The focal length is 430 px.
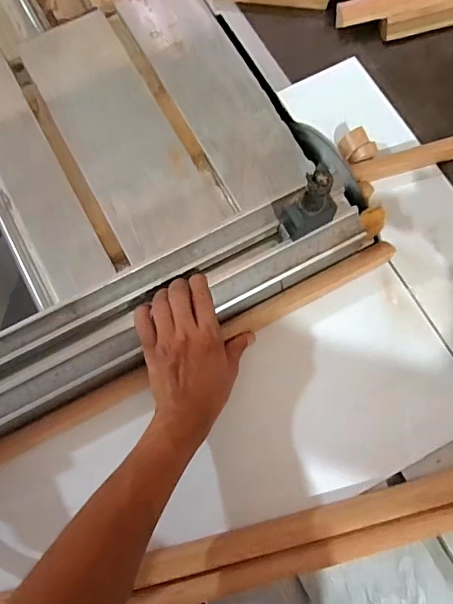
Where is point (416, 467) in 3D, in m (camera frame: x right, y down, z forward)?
(0.201, 0.180, 0.451)

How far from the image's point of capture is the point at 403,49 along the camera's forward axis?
2.094ft

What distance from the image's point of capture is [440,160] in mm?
571

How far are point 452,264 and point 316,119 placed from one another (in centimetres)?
24.8

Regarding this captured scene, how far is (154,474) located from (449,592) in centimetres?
33.0

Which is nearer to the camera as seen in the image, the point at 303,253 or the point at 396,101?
the point at 303,253

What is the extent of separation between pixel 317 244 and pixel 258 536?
30.4 cm

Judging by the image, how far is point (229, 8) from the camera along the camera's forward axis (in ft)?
2.132

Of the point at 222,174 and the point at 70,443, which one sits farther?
the point at 222,174

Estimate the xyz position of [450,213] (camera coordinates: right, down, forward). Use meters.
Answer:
(0.266, -0.100, 0.547)

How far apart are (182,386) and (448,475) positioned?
281mm

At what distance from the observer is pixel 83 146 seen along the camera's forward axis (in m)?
0.564

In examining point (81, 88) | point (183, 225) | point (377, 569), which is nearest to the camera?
point (377, 569)

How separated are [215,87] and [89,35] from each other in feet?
0.625

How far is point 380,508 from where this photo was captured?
416 millimetres

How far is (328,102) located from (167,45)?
235 millimetres

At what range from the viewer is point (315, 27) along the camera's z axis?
64.3cm

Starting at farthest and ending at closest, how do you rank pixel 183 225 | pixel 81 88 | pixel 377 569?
pixel 81 88
pixel 183 225
pixel 377 569

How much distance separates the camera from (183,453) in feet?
1.215

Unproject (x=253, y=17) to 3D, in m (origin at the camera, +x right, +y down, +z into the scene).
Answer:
(0.033, -0.381, 0.648)

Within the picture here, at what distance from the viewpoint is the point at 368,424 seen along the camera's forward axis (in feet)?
1.523

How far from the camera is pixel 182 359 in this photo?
16.07 inches

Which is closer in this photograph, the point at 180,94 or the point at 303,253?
the point at 303,253
